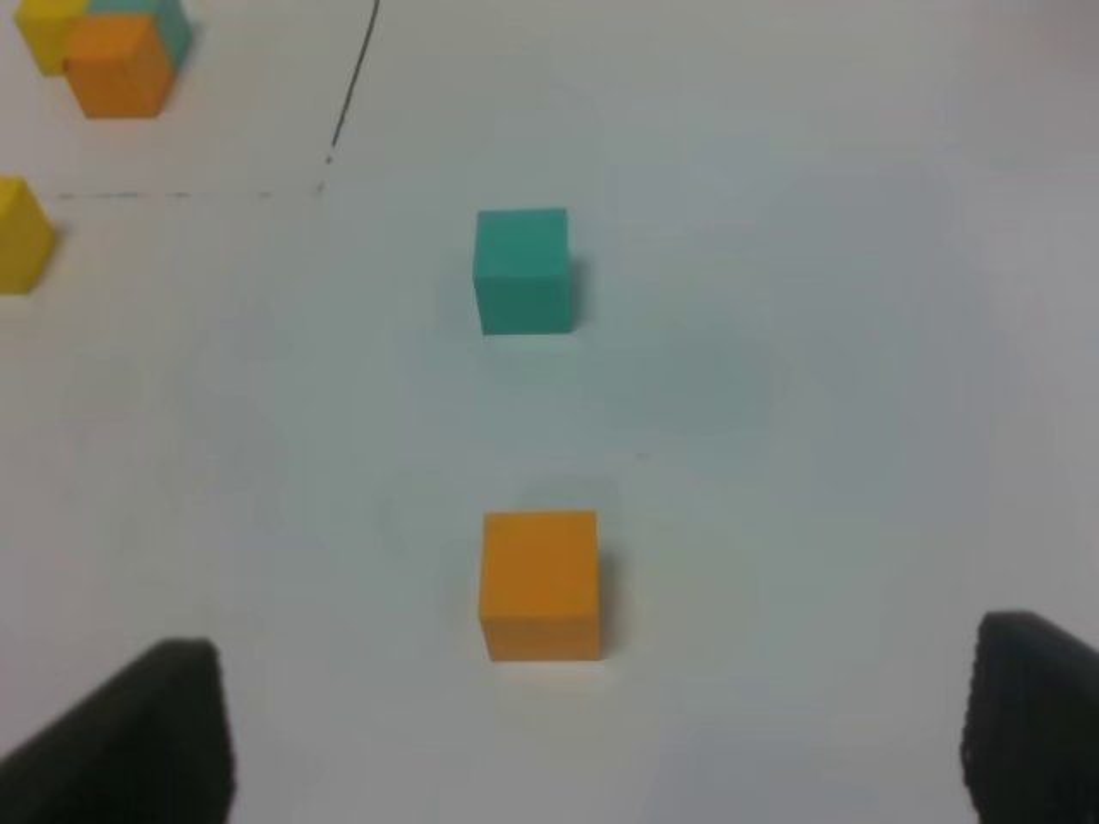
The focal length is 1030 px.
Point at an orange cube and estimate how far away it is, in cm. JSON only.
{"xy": [541, 582], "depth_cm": 34.9}
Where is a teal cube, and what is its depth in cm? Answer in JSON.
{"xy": [524, 270], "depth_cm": 44.1}
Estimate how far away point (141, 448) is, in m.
0.443
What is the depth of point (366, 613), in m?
0.388
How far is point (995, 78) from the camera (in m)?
0.573
